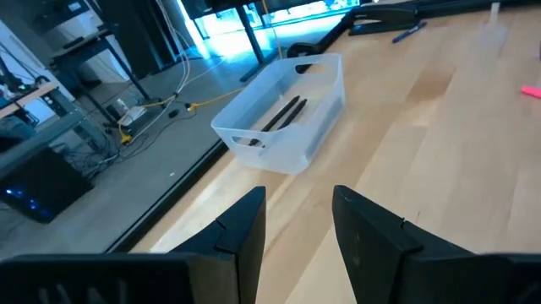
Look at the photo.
Depth of point (329,215) from the viewer?
Options: 30 centimeters | 47 centimeters
Answer: 30 centimeters
quick q: point (303,176) under 48 centimeters from the cam?
Options: Yes | No
Answer: Yes
Depth reading at point (256,276)?
Options: 9 centimeters | 5 centimeters
Answer: 9 centimeters
Please report the distance between the lens and point (54,23).
Options: 266 centimeters | 133 centimeters
Answer: 266 centimeters
From where this photo was taken, how far away is point (308,184)?
Options: 35 centimeters | 55 centimeters
Answer: 35 centimeters
Which is nearest the camera out of point (176,112) and point (214,56)?
Options: point (176,112) | point (214,56)
Answer: point (176,112)
Give the 3D distance separating point (308,184) and point (214,56).
Options: 416 centimeters | 193 centimeters
Answer: 416 centimeters
